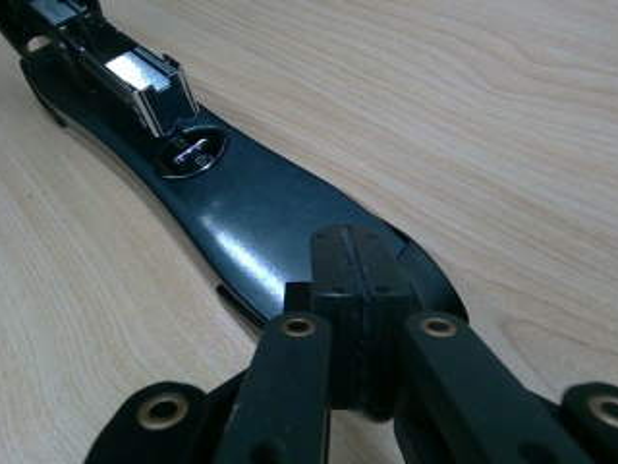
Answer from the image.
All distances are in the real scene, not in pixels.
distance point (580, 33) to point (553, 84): 4.1 cm
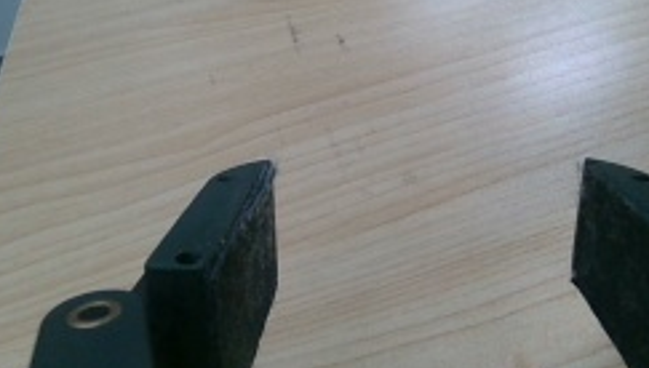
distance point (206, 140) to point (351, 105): 6.0 cm
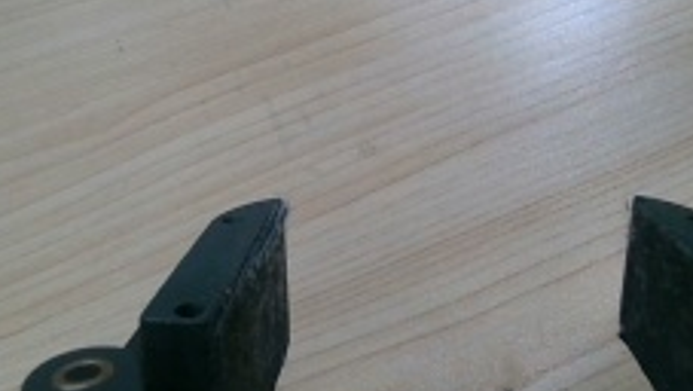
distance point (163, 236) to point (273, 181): 3.2 cm
